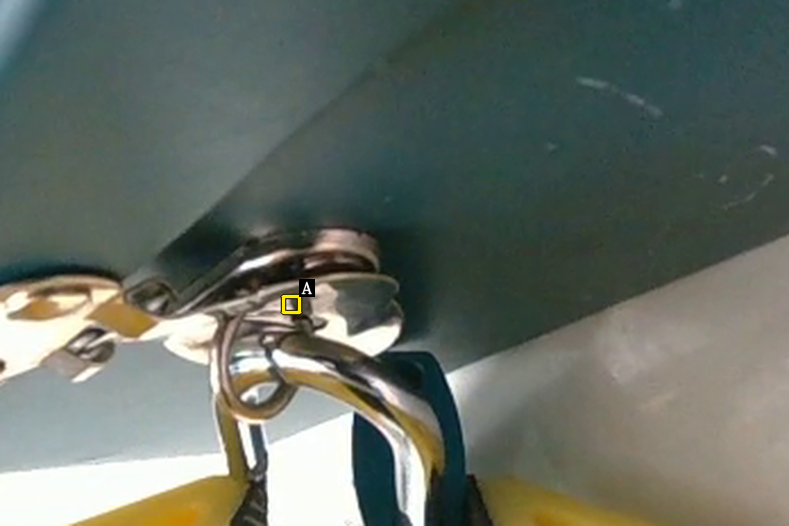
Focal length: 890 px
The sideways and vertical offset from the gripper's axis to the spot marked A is 0.7 cm left and 3.1 cm up.
